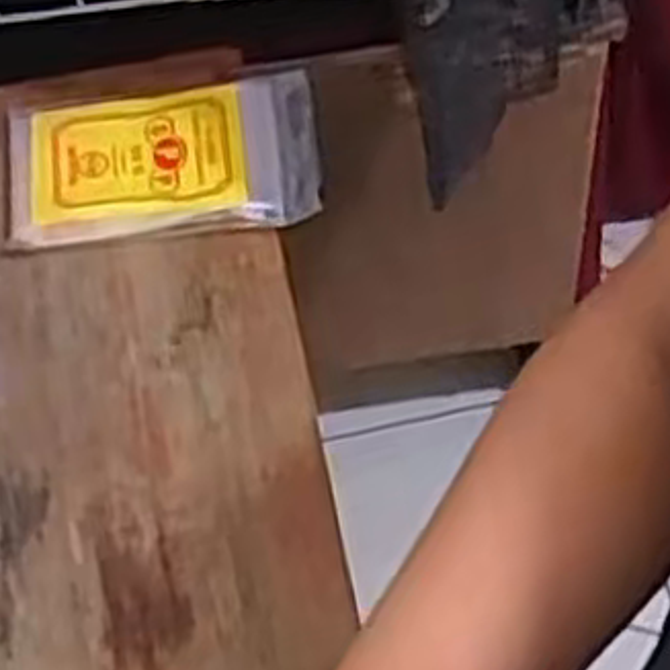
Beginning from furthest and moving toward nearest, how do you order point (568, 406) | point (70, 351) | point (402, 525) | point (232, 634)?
point (402, 525) → point (70, 351) → point (232, 634) → point (568, 406)

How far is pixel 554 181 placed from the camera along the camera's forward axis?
4.172 feet

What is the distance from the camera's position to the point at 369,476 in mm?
1626

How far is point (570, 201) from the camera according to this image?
1.297 m

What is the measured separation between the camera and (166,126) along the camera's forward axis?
3.161ft

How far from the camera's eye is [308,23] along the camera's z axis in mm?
1066

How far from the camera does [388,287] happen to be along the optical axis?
1.336m

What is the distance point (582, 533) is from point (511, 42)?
0.697 meters

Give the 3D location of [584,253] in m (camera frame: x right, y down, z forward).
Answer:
(0.237, -0.078, 1.370)

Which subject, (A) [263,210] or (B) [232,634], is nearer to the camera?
(B) [232,634]

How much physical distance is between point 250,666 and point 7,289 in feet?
0.964

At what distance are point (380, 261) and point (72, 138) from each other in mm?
398

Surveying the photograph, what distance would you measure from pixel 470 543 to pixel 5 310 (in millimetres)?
532

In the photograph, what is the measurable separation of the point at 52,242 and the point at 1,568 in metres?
0.216

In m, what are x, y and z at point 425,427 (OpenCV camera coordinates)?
(0.103, 0.106, 1.663)

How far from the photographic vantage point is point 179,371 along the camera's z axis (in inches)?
35.06

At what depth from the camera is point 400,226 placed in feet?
4.156

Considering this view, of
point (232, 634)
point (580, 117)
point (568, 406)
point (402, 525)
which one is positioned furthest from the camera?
point (402, 525)

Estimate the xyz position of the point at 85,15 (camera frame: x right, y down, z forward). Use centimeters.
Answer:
(-17.3, -22.3, 105.2)

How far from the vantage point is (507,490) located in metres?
0.461

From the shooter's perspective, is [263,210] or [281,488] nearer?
[281,488]

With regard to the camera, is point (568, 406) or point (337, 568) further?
point (337, 568)

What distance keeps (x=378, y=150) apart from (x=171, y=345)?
355 mm
